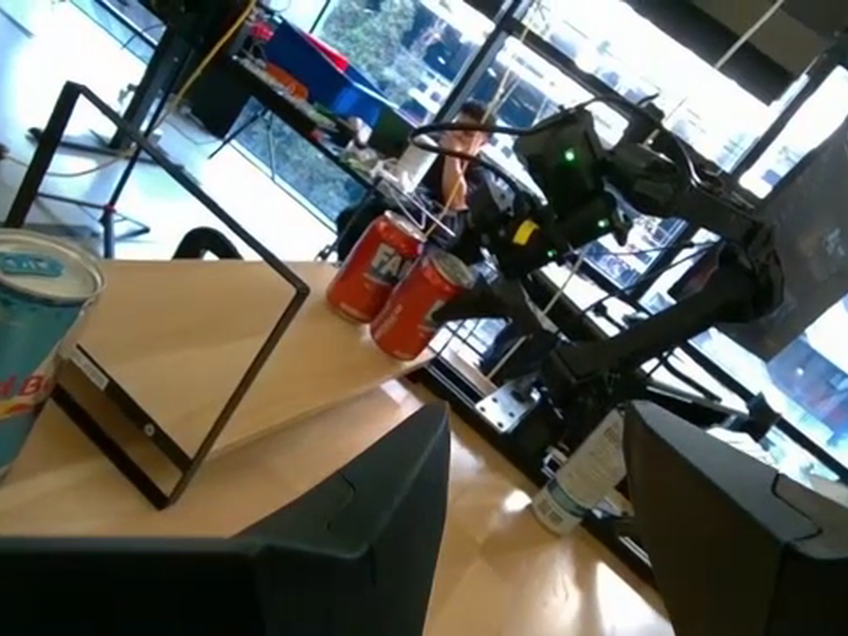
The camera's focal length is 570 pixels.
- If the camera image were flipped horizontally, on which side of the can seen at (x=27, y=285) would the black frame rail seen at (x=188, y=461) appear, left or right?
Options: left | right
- left
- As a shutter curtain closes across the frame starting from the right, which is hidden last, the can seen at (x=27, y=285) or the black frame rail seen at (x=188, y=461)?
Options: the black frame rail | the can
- the can
